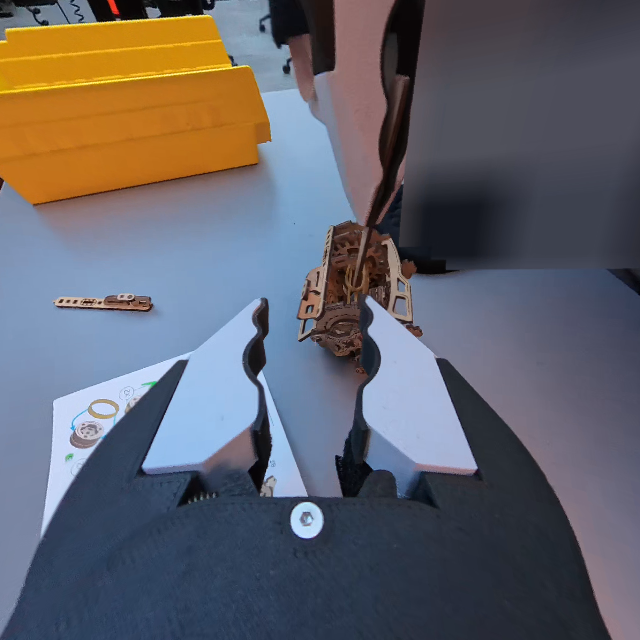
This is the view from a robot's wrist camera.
What's the range from the camera to the half-built wooden model near x=328, y=290? Measure in inches.

6.9 inches

is the point at x=513, y=322 closer than 20 inches to the camera
(Y/N)

Y

Is the printed instruction sheet near x=85, y=417 nearer to the camera than the point at x=587, y=295, or the other way round?

the printed instruction sheet near x=85, y=417

